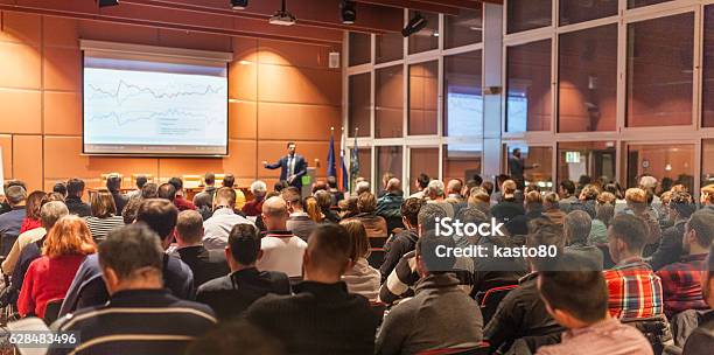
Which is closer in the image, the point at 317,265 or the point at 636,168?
the point at 317,265

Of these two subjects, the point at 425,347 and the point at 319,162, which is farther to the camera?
the point at 319,162

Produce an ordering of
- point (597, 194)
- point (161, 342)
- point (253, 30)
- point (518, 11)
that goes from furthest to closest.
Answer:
point (253, 30), point (518, 11), point (597, 194), point (161, 342)

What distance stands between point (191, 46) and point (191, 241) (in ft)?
30.5

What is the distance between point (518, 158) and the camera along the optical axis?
33.0 feet

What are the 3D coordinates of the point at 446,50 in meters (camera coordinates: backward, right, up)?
(-11.35, 1.54, 2.18)

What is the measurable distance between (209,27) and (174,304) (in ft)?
33.7

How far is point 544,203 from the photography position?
5520mm

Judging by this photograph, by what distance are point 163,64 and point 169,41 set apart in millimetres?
466

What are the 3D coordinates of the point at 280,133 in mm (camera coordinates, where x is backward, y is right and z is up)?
(-12812, -1487, 851)

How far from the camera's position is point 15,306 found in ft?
13.3

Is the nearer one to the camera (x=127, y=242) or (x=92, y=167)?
(x=127, y=242)

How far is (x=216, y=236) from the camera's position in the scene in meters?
4.37

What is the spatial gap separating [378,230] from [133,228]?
3.23m

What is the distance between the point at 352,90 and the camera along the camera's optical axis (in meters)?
13.5

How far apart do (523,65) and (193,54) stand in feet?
18.8

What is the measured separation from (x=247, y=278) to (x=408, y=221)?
187cm

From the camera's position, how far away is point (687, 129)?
25.7 feet

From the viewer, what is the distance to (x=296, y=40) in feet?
41.5

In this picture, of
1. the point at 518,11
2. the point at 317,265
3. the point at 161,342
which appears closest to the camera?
the point at 161,342

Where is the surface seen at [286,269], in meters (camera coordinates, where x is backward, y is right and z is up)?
(-3.56, -0.38, -0.50)

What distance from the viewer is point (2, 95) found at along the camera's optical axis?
1034 centimetres

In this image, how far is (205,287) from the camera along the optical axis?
2562 mm
